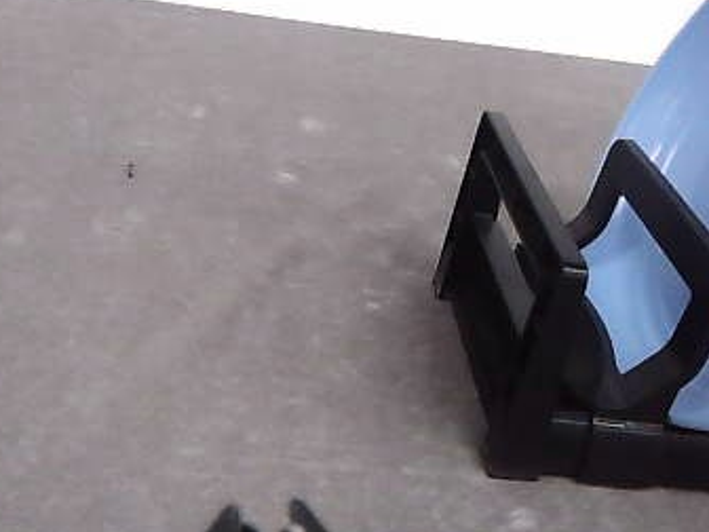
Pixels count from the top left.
- Depth-wise, point <45, 530> or point <503, 254>: which comes first?
- Point <45, 530>.
- Given 34 cm, is point <332, 7> nearer the camera than that? Return a boolean.
- False
- Would you say point <108, 444> sits under 40 cm away from the camera? Return a boolean.
- True
- Which one is less deep in the scene, point <338, 351> or point <511, 442>?
- Point <511, 442>.
